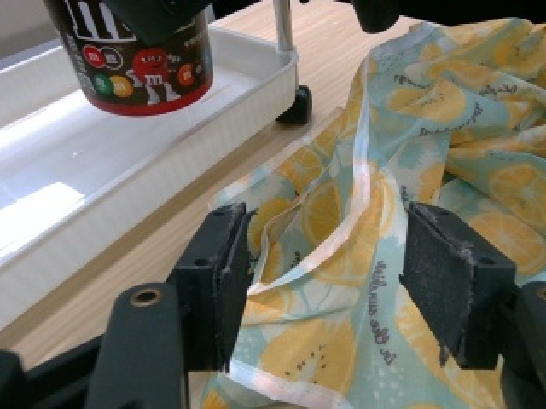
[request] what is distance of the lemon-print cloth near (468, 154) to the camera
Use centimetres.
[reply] around 24.5 centimetres
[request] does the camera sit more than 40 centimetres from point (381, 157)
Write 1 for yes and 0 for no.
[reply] 0
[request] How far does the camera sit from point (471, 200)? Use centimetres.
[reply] around 25.4 centimetres
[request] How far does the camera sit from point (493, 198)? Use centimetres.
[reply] around 25.0 centimetres
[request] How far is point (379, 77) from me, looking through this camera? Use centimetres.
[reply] around 20.8 centimetres
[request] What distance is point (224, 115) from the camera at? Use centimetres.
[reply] around 24.3 centimetres
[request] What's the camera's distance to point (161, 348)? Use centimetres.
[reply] around 5.6 centimetres
